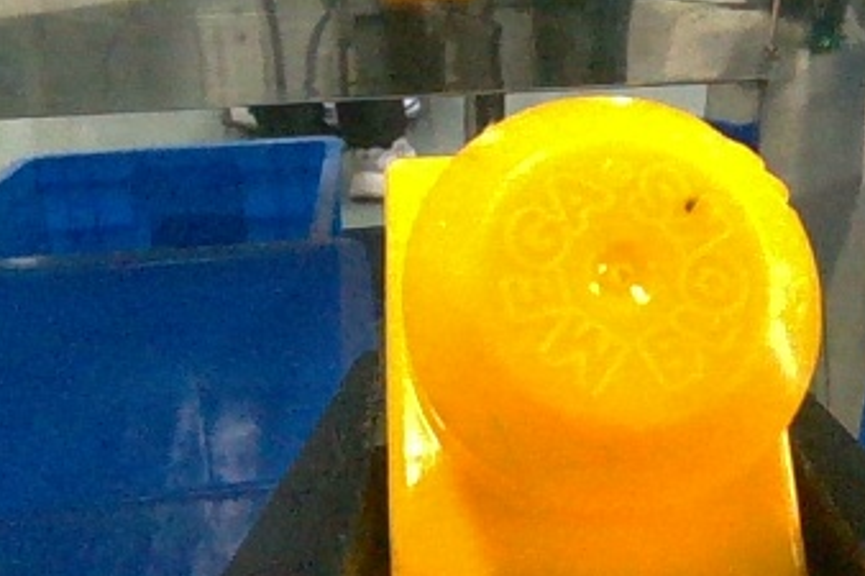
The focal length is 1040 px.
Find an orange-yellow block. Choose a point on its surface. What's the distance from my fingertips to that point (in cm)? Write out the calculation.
Where the fingertips would meet: at (555, 394), depth: about 10.0 cm
Orange-yellow block: at (610, 421), depth: about 6.4 cm
Forward = object depth - fingertip depth = 6.4 - 10.0 = -3.6 cm
Right of the fingertips: about 0.0 cm
Down from the fingertips: about -0.6 cm
Straight-line distance = sqrt(forward^2 + right^2 + down^2) = sqrt((-3.6)^2 + 0.0^2 + (-0.6)^2) = 3.6 cm
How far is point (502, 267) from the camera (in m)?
0.07
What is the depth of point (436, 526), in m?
0.07
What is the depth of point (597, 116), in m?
0.07
